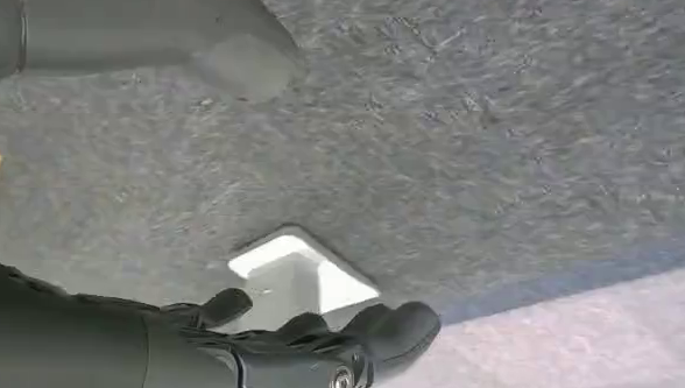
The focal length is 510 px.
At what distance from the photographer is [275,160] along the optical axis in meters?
0.943

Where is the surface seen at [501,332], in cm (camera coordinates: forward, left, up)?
(124.8, -38.7, -34.1)

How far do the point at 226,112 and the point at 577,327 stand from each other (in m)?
0.941

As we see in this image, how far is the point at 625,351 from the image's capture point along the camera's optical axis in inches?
49.88

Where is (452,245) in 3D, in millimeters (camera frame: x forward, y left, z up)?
(1060, -225, -107)

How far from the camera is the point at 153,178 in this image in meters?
1.002

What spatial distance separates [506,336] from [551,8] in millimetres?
835

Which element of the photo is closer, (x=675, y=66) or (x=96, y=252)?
(x=675, y=66)

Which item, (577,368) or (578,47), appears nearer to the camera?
(578,47)

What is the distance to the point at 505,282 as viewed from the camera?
1.135m

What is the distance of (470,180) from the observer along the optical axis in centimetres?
92.9

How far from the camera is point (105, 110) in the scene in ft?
2.910

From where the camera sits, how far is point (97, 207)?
1070 millimetres

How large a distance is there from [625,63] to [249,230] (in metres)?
0.735

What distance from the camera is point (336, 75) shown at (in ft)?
2.623

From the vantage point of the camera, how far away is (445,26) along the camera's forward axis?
724mm

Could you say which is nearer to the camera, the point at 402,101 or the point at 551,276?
the point at 402,101

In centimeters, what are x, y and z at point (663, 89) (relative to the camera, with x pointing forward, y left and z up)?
(76.6, -45.6, 14.8)

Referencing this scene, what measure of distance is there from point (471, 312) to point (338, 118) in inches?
25.28

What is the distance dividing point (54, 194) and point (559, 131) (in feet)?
3.263

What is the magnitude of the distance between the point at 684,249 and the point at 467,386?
69.8 centimetres
